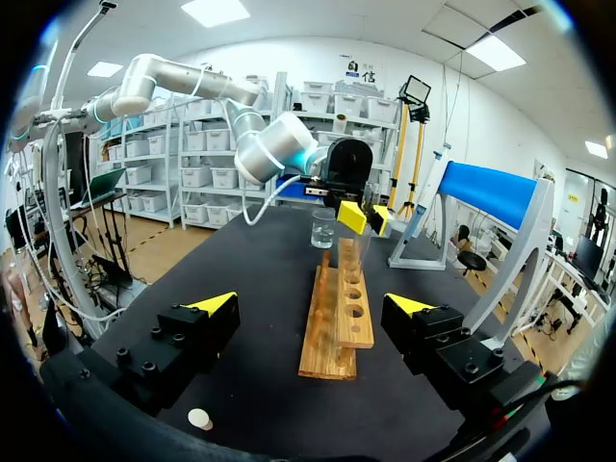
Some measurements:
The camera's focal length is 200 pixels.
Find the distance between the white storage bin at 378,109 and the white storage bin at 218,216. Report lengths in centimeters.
roughly 200.3 cm
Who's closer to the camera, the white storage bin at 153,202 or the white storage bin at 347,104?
the white storage bin at 347,104
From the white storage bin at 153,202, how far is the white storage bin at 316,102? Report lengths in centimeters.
roughly 249.0 cm
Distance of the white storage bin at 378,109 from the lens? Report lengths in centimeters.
roughly 160.9 cm
